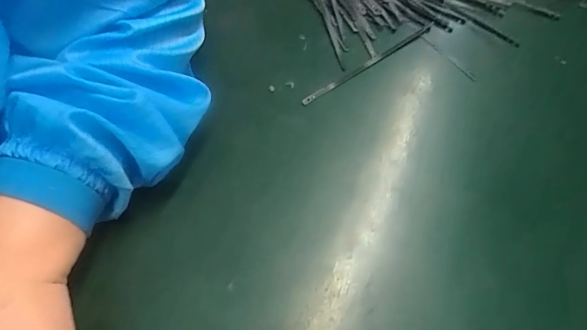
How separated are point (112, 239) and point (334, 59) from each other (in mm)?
206

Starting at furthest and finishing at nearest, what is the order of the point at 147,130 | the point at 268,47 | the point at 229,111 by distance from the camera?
the point at 268,47, the point at 229,111, the point at 147,130

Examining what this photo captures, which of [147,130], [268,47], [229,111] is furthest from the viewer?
[268,47]

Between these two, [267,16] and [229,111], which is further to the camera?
[267,16]

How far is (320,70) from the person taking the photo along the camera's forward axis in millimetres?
307

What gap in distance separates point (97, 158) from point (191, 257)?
4.98 inches

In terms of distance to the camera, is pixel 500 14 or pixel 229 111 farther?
pixel 500 14

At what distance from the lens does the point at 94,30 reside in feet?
0.716

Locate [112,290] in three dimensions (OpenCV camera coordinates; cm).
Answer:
(-12.5, 8.6, 27.7)

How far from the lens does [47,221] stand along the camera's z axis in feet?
0.623

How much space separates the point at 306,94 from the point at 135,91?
0.123m

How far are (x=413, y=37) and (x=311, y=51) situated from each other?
0.271ft

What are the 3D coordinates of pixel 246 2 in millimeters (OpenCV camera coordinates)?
(-40, -139, 345)

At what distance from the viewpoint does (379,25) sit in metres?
0.327

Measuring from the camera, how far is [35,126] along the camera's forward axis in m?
0.191

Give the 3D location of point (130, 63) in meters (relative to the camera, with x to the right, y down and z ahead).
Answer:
(-0.088, -0.055, 0.219)

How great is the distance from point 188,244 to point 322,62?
6.67 inches

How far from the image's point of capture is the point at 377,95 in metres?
0.321

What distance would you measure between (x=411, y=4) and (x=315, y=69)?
0.105 meters

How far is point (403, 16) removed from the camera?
0.330m

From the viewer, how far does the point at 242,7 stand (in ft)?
1.109

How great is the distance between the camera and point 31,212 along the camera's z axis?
0.188 metres

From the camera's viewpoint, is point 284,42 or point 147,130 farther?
point 284,42
